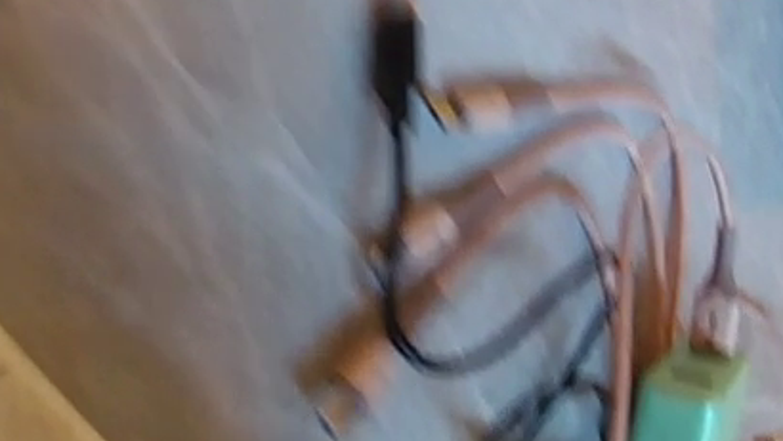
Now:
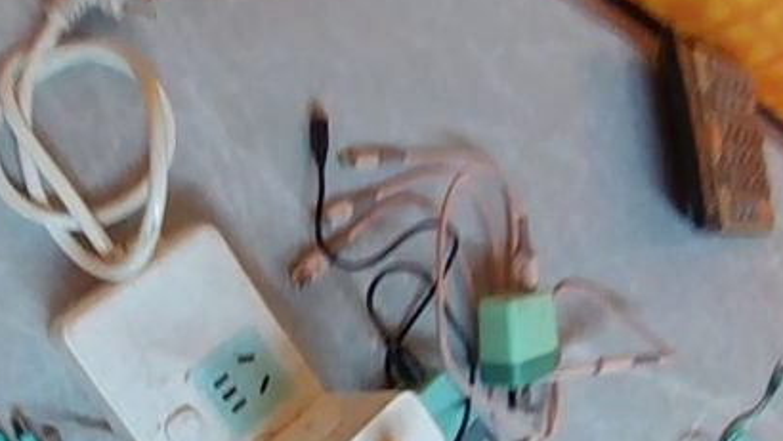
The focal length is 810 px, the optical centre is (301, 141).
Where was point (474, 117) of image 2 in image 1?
[642, 16]
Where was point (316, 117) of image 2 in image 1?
[386, 8]
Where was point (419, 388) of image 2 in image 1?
out of view
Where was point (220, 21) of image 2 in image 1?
out of view
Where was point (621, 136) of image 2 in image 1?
out of view
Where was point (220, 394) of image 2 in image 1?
out of view
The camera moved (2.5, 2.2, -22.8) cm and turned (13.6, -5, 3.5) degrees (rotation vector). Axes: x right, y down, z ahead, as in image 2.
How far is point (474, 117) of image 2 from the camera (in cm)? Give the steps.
In image 1: (642, 16)
Lens distortion: too large to triangulate
Depth by eye ≈ 44.9 cm
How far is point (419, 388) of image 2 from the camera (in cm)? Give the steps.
In image 1: out of view, so can't triangulate
Depth by eye ≈ 35.8 cm
